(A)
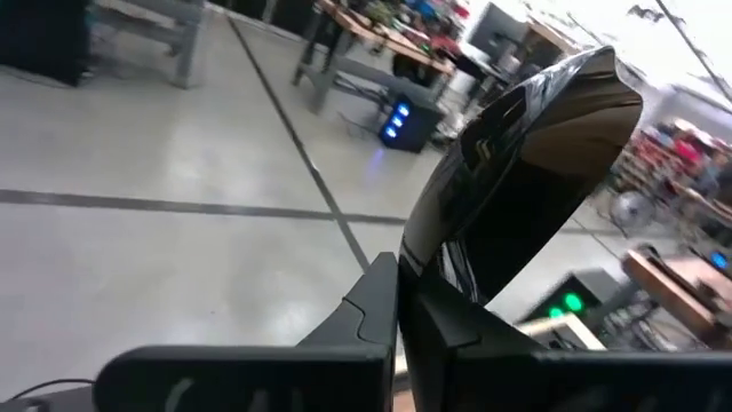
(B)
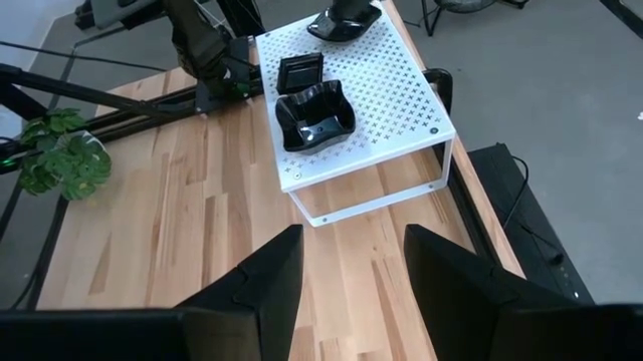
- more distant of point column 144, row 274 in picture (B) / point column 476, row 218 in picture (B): point column 144, row 274 in picture (B)
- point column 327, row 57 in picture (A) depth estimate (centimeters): 328
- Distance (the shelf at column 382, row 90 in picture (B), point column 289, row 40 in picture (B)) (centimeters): 20
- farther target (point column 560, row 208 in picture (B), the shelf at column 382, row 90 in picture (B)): point column 560, row 208 in picture (B)
